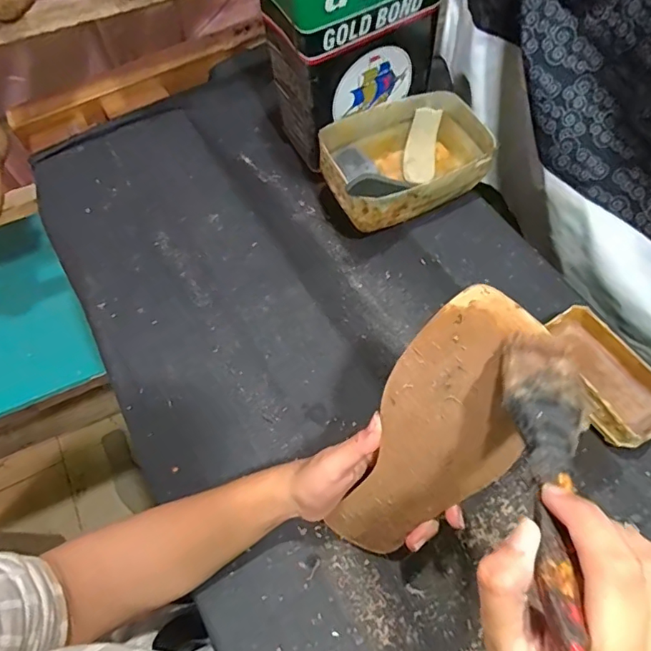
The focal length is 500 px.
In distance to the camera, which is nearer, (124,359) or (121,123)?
(124,359)

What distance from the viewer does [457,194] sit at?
1.896ft

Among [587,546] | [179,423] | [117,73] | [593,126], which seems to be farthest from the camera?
[117,73]

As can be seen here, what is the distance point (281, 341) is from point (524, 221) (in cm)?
57.8

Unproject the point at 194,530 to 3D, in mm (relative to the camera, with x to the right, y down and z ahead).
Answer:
(-100, 157, 386)

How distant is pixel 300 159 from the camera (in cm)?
64.9

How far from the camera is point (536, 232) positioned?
884mm

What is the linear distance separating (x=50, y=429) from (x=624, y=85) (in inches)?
47.95

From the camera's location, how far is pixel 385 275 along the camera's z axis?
583 millimetres

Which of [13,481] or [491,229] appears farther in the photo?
[13,481]

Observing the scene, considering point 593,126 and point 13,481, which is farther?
point 13,481

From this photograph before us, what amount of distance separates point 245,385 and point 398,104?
0.36 meters

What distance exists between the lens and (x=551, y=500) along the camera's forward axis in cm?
20.4

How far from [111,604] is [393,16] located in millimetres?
567

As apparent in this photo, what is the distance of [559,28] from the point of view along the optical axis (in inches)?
23.58

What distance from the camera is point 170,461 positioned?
464 millimetres

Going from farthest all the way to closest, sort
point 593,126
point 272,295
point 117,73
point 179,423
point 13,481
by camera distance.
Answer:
point 13,481
point 117,73
point 593,126
point 272,295
point 179,423

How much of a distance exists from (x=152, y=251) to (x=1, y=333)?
46.0 centimetres

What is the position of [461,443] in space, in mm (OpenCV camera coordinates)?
(85, 74, 316)

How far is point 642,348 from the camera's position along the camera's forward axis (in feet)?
2.28

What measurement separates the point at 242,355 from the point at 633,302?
51.5 cm

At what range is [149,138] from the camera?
0.66 meters

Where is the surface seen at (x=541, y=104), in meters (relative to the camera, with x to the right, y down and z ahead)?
(0.271, -0.277, 0.632)
